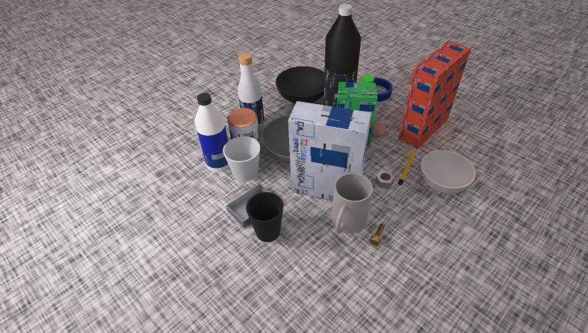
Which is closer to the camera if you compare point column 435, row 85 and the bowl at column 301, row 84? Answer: Point column 435, row 85
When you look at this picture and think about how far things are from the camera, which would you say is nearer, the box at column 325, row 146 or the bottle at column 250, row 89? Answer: The box
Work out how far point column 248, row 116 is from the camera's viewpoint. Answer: 0.972m
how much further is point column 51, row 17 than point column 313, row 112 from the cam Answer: 0.830m
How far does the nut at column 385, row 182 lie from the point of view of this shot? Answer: 0.929m
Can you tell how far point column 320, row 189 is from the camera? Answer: 0.904m
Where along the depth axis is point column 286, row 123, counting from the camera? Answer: 1.068m
